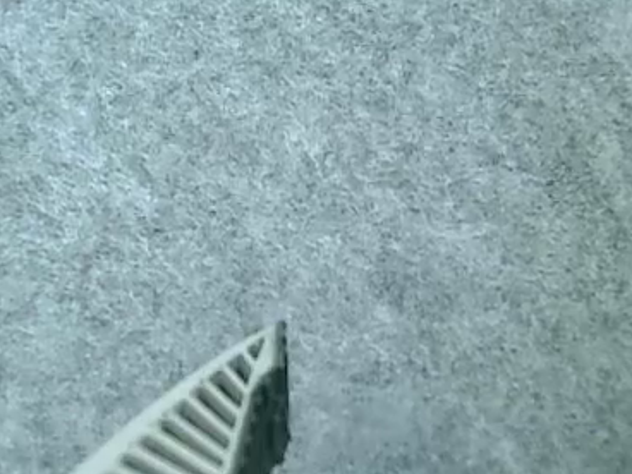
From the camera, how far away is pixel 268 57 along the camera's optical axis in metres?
0.207

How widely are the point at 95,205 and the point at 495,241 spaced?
99mm

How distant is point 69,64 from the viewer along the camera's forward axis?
20.1 cm

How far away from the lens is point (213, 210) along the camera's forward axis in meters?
0.192

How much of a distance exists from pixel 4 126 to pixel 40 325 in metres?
0.051

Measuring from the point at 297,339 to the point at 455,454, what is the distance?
0.045m

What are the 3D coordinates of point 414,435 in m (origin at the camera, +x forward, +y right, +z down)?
(0.178, 0.023, 0.045)

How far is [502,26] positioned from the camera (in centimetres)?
21.6

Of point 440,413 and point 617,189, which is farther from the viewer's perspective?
point 617,189

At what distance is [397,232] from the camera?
0.635ft

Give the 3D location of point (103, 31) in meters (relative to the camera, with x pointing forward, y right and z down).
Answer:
(0.205, -0.055, -0.054)

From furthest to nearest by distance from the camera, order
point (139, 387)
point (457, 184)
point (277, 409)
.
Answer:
1. point (457, 184)
2. point (139, 387)
3. point (277, 409)

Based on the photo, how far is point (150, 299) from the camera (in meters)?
0.183

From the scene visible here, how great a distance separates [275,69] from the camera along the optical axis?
0.677 ft

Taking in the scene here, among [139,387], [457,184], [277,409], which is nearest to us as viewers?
[277,409]

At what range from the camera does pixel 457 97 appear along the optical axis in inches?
8.19

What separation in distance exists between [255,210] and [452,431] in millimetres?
71

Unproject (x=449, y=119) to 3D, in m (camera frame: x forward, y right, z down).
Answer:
(0.205, 0.036, -0.032)

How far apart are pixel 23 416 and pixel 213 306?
0.047m

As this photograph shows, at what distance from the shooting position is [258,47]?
208mm

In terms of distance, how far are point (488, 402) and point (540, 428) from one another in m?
0.013

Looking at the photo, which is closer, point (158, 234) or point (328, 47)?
point (158, 234)

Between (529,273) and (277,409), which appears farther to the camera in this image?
(529,273)
